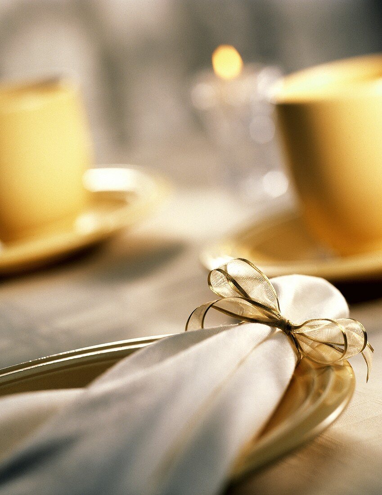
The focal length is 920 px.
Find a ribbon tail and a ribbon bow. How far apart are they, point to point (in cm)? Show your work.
Ribbon tail: pixel (368, 358), depth: about 49.5 cm
Ribbon bow: pixel (266, 311), depth: about 49.6 cm
Offset in the image plane: about 6.1 cm
Depth offset = 49.6 - 49.5 = 0.1 cm
Total distance = sqrt(offset in the image plane^2 + depth offset^2) = sqrt(6.1^2 + 0.1^2) = 6.1 cm
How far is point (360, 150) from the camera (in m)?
0.70
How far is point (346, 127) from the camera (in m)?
0.69
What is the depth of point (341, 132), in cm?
69.7
